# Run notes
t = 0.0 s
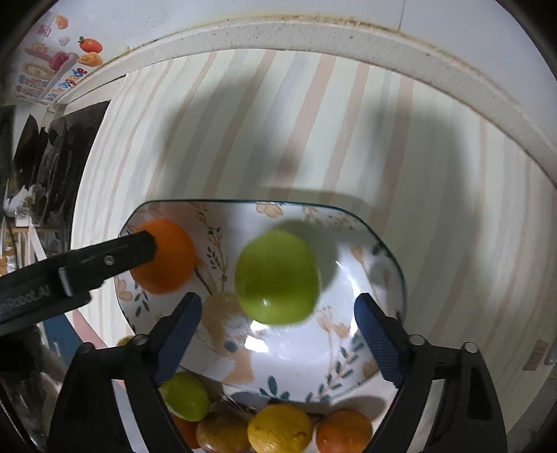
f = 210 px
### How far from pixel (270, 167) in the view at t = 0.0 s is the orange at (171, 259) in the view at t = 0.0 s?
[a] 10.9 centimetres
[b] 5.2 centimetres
a

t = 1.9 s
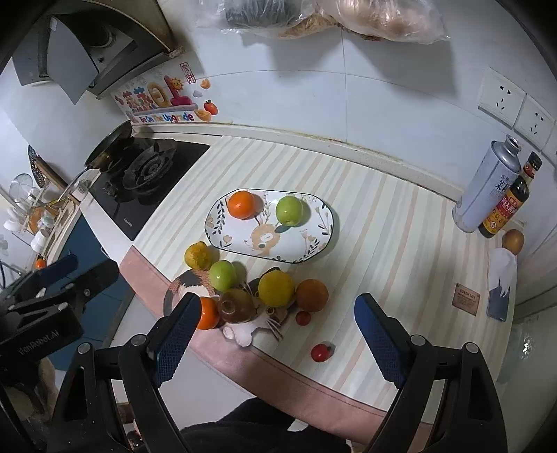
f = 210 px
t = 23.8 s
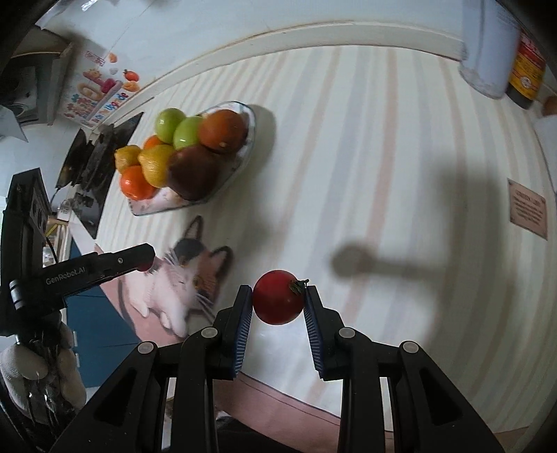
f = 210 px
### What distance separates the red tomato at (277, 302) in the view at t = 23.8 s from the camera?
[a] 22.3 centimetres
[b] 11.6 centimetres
b

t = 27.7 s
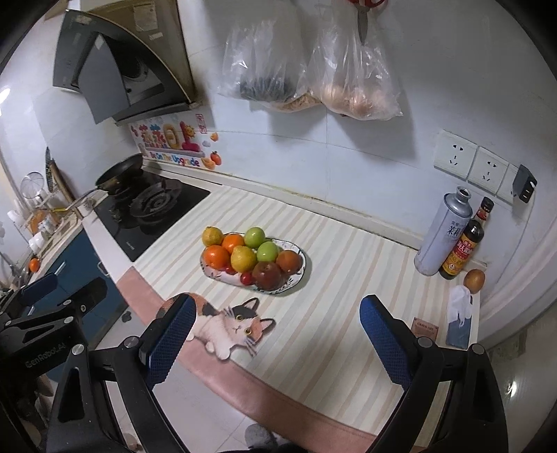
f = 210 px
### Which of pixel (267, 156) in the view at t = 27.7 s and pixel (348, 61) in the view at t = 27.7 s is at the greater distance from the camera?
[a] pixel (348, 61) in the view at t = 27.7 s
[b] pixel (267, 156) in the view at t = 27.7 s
b

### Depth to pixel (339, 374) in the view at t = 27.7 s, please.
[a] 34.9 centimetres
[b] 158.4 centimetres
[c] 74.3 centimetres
a

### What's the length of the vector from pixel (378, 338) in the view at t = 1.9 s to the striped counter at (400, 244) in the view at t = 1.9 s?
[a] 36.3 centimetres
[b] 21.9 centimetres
a

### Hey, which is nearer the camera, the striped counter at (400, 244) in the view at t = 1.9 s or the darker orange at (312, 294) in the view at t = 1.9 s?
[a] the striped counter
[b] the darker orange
b

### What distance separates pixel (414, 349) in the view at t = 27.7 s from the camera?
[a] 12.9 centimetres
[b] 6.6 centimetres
b

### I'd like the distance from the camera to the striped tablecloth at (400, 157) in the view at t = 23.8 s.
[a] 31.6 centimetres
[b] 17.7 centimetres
b

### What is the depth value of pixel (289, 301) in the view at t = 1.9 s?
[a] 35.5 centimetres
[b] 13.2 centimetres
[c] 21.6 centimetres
a

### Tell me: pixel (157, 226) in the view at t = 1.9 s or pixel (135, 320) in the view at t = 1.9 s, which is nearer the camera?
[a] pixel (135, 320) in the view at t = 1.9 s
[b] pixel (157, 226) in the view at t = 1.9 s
b

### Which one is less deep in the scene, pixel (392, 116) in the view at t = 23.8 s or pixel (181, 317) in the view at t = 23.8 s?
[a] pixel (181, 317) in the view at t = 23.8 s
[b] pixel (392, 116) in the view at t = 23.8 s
b

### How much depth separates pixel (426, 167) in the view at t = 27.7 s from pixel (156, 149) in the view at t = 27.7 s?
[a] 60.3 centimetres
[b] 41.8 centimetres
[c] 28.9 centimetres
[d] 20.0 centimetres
a

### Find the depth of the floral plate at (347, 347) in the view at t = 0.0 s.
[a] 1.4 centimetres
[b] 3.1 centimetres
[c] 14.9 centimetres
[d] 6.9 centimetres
c

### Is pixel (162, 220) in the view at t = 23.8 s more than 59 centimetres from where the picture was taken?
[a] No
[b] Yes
a

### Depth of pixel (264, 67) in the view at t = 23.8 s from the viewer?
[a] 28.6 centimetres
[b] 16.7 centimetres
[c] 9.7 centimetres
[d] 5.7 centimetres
a

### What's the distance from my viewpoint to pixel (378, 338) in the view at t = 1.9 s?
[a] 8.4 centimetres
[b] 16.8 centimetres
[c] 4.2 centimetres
a

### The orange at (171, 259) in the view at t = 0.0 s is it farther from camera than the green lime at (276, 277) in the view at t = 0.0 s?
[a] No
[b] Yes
b

